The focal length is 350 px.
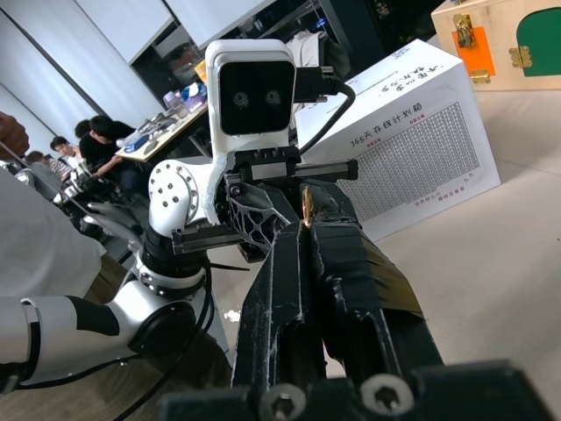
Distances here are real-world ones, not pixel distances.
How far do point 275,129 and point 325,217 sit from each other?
0.120 m

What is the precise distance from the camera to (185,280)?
0.341 meters

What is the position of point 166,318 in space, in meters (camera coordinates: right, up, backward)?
(-0.107, -0.106, -0.334)

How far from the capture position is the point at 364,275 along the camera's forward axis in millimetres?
64

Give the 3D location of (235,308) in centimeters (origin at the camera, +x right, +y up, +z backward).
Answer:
(-4.8, -11.4, -40.2)

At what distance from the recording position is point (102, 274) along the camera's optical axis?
745mm

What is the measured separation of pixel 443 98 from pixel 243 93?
214mm

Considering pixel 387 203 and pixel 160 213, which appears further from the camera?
pixel 387 203

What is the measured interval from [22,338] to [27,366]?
2.1 cm

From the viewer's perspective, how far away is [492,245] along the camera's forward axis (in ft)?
1.106

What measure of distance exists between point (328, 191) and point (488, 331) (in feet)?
0.782

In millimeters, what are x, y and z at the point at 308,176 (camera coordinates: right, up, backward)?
(17, 18, -185)

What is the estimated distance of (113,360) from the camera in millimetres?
320

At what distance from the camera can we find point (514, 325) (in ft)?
0.877

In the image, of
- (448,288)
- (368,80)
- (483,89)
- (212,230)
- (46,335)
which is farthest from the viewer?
(483,89)

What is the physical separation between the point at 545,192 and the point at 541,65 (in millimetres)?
158

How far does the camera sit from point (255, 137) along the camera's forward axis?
0.653 feet

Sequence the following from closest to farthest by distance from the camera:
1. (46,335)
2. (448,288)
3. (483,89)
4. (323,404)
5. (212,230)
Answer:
(323,404) → (212,230) → (46,335) → (448,288) → (483,89)

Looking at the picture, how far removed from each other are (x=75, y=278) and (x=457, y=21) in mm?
785

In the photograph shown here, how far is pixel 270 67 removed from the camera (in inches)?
6.89

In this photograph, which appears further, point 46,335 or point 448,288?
point 448,288

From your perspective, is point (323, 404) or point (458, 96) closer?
point (323, 404)

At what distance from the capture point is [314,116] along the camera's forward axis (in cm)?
40.3
